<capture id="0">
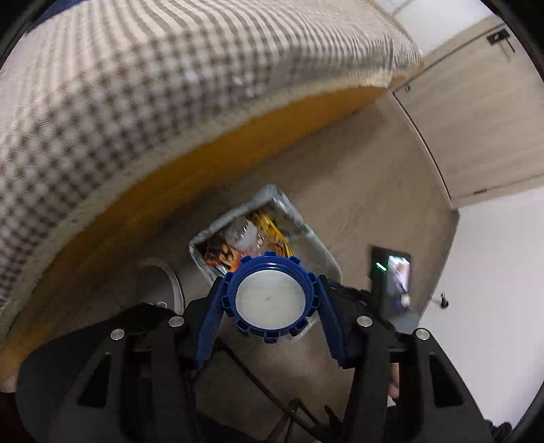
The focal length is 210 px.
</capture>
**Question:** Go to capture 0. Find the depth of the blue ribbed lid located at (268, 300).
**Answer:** 0.114 m

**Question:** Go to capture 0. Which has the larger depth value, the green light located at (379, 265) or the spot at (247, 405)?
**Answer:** The spot at (247, 405)

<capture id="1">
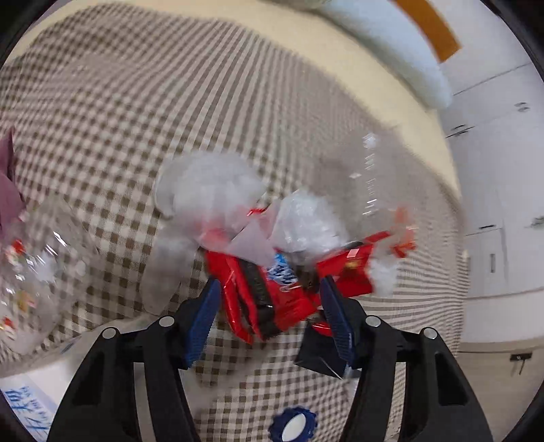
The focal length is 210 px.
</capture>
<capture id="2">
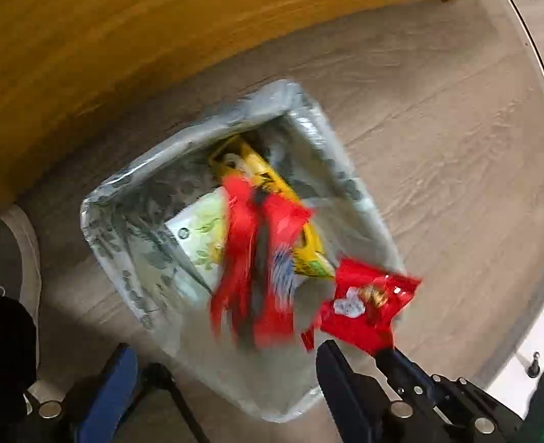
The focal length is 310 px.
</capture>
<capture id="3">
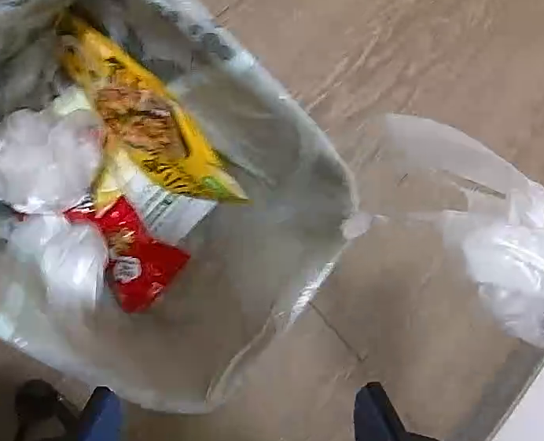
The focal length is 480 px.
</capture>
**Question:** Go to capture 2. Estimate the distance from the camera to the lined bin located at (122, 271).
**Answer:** 0.207 m

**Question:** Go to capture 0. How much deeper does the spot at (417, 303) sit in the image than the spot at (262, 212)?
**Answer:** 0.315 m

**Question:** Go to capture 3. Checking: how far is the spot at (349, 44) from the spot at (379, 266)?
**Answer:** 0.266 m

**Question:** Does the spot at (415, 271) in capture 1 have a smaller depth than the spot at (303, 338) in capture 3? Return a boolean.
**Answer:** True

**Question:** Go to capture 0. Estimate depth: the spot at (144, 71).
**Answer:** 0.085 m

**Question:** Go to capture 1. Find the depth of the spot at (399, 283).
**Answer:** 0.311 m

